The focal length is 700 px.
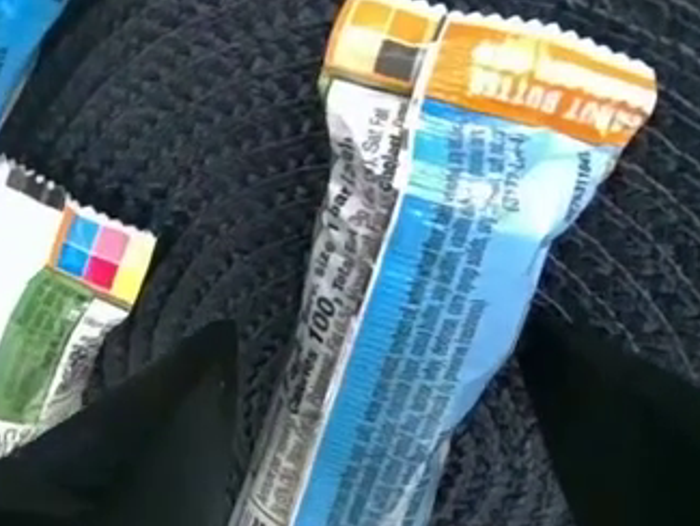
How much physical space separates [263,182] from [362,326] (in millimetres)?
29

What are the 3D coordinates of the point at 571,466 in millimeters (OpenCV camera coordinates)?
(29, 27, 94)

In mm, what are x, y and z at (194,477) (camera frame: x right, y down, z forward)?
(-17, 24, 79)

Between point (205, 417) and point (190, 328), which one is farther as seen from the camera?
point (190, 328)

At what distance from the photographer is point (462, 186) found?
84 mm

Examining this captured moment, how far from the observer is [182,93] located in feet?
0.340

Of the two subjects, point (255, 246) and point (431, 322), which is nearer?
point (431, 322)

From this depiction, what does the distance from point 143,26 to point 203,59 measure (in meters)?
0.011

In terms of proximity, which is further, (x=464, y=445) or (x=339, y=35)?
(x=464, y=445)

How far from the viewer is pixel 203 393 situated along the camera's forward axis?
3.22 inches

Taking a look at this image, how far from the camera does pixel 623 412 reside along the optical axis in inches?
3.14

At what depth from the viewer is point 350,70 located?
0.085 metres

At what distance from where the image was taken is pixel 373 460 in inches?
3.87

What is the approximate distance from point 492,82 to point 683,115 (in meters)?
0.028

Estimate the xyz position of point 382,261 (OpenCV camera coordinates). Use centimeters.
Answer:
(0.4, 0.0, 8.8)

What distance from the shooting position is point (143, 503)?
63 mm

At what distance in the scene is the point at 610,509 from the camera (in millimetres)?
84

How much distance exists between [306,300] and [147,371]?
24mm

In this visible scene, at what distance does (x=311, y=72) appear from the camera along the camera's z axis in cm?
9.8

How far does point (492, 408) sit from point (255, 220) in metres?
0.048

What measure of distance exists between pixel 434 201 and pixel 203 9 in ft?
0.147
